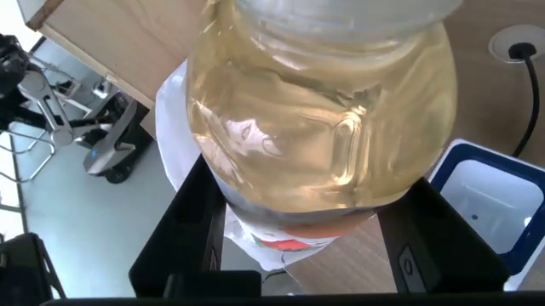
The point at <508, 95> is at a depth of 13 inches.
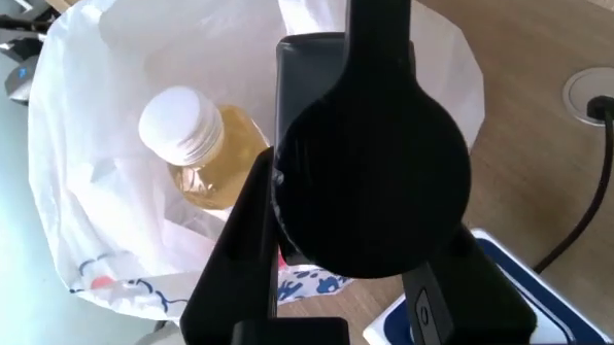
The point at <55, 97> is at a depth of 9 inches.
